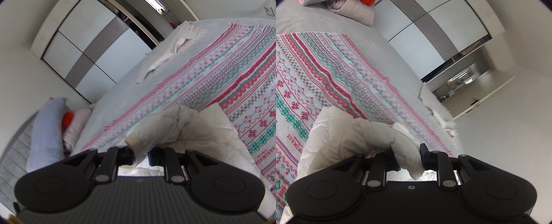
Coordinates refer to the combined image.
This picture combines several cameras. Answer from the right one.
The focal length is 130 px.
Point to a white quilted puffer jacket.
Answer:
(345, 134)

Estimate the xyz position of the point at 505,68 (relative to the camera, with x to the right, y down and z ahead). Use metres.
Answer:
(2.185, -1.098, 2.172)

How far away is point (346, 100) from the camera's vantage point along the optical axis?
268mm

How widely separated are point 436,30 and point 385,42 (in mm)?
1139

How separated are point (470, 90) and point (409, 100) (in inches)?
91.87

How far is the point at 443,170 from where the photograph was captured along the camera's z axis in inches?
2.95

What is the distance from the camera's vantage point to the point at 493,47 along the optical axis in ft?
6.66

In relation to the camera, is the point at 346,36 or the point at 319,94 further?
the point at 346,36

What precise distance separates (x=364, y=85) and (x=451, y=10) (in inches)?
85.98

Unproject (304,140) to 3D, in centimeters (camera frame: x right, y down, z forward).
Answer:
(-15.3, 3.6, 13.6)

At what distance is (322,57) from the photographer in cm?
25.3

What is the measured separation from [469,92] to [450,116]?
4.664 ft

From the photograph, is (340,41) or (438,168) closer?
(438,168)

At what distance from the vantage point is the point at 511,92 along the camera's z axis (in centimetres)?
168.3

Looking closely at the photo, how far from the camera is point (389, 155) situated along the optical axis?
107 millimetres

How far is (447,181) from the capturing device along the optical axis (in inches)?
2.42

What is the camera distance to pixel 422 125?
1.977 feet

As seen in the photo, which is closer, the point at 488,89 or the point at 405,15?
the point at 405,15
